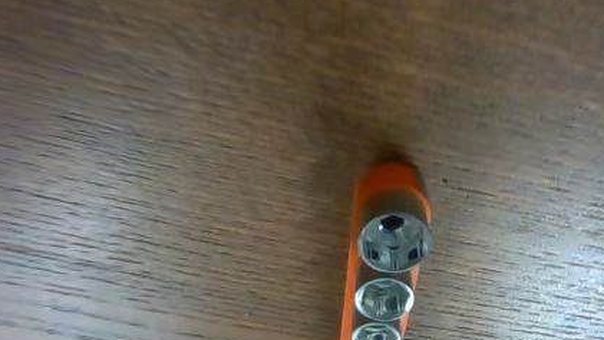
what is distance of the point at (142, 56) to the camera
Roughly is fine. Approx. 4 inches
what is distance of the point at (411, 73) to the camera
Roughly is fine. Approx. 4 inches
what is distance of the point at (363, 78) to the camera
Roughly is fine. Approx. 4 inches
